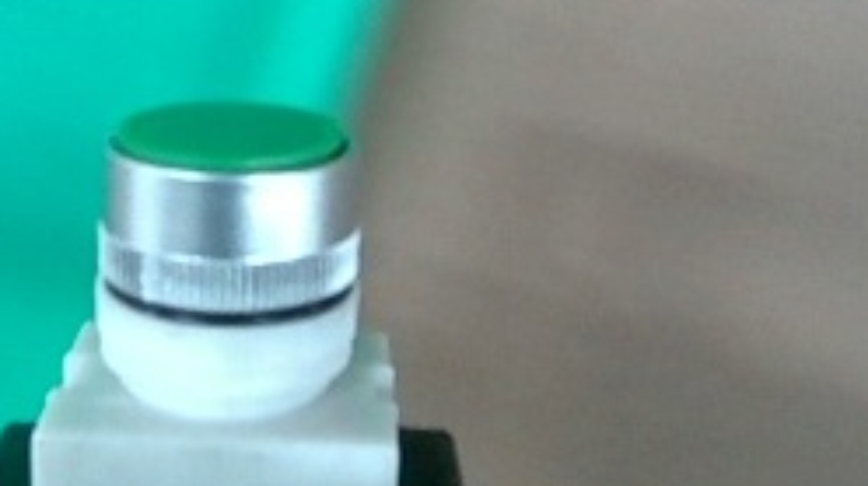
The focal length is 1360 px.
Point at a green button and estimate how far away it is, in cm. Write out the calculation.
Pixel: (201, 134)
Opposite edges: (113, 138), (344, 138)
Apparent size = 344 - 113 = 231 px
Actual size: about 2.4 cm
Depth = focal length * actual size / apparent size = 1360 * 2.4 / 231 = 14.1 cm
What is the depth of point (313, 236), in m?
0.136
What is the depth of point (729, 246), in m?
0.250
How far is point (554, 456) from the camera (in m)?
0.260
